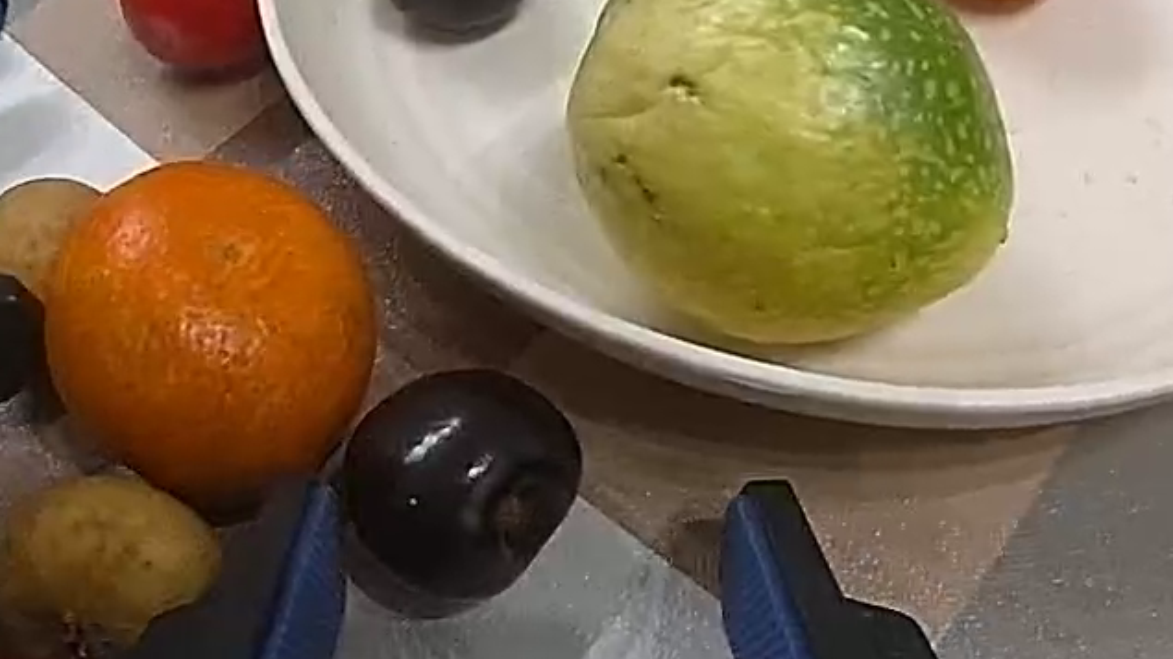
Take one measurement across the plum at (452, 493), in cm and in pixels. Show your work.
Actual span ≈ 2.6 cm
Endpoints: (359, 421), (535, 558)
Span in pixels = √((535 − 359)² + (558 − 421)²) = 223 px
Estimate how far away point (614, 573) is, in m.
0.142
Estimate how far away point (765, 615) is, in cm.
10.0
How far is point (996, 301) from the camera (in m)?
0.158
